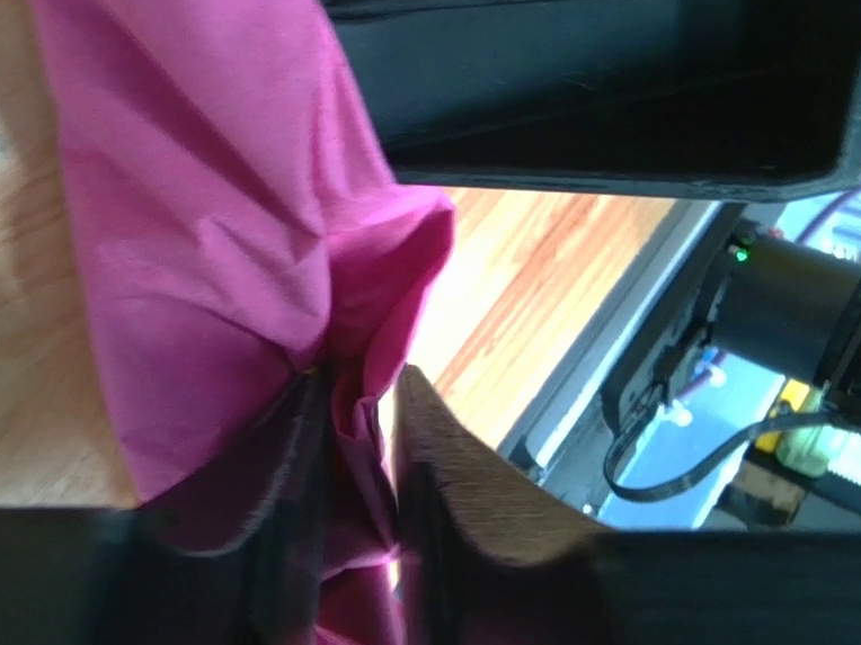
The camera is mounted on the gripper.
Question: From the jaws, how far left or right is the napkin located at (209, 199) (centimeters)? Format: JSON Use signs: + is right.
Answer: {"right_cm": -1.9}

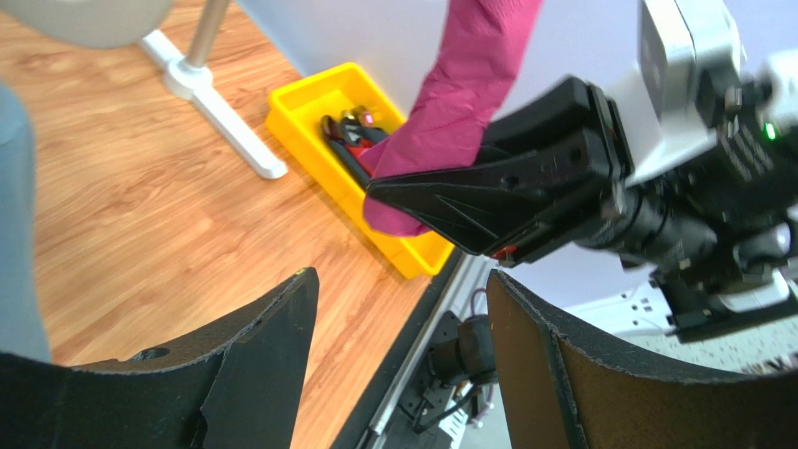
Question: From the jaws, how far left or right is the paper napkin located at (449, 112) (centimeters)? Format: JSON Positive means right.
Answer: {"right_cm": 2.1}

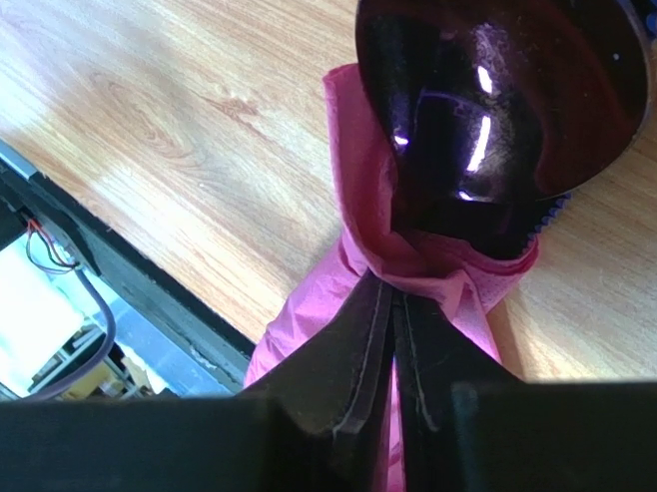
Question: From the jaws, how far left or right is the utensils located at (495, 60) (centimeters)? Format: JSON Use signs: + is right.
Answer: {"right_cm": 1.3}

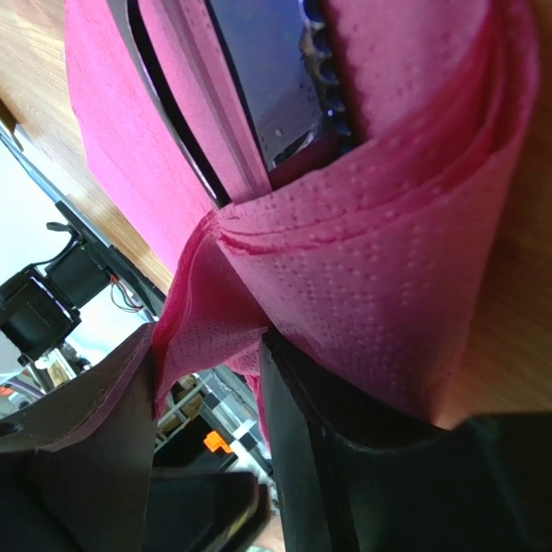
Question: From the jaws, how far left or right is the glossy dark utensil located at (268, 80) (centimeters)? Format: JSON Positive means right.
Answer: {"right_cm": 0.7}

